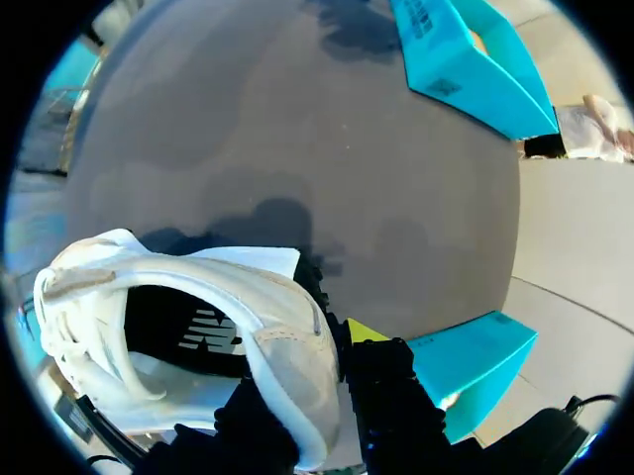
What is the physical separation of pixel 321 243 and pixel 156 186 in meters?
0.234

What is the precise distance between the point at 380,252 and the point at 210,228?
21.8cm

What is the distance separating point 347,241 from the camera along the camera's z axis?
257 mm

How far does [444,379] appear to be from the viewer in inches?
8.14

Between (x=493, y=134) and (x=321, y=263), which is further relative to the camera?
(x=493, y=134)

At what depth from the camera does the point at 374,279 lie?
0.275 meters

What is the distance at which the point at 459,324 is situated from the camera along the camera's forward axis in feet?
1.115

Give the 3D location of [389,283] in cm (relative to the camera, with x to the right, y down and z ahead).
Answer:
(8.3, 5.6, 28.2)

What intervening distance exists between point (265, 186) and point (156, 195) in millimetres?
154

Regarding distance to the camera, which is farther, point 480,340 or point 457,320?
point 457,320

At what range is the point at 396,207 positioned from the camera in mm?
263

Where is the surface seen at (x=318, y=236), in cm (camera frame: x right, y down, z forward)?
(-1.5, -0.9, 24.8)

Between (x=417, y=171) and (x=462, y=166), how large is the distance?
99 mm

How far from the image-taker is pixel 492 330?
0.961 feet

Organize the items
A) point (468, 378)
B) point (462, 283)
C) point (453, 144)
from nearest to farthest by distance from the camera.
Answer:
1. point (468, 378)
2. point (453, 144)
3. point (462, 283)

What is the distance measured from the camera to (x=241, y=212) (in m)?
0.224

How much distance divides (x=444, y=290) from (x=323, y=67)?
1.277ft

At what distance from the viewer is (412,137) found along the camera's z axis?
0.819ft

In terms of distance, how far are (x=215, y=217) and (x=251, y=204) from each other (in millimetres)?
47

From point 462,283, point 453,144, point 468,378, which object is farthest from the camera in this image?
point 462,283

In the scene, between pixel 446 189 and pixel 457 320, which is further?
pixel 457 320

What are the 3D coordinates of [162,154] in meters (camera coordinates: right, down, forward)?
(-0.216, -0.114, 0.185)

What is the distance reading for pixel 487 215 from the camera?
30.6 cm
